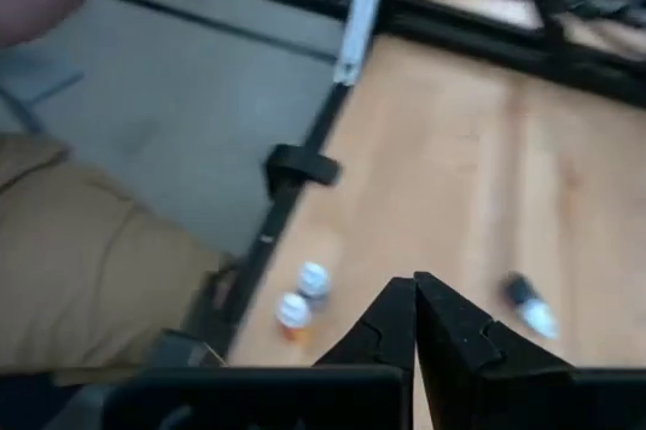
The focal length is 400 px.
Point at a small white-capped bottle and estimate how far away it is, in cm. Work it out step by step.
Position in the image: (313, 277)
Edge pixels: (297, 285), (329, 285)
Size in pixels = 329 - 297 = 32 px
Actual size ≈ 2.1 cm
Distance from the camera = focal length · actual size / size in pixels = 400 · 2.1 / 32 = 26.2 cm
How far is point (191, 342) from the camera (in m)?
0.20
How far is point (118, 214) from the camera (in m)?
0.54
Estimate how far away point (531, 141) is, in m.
0.40
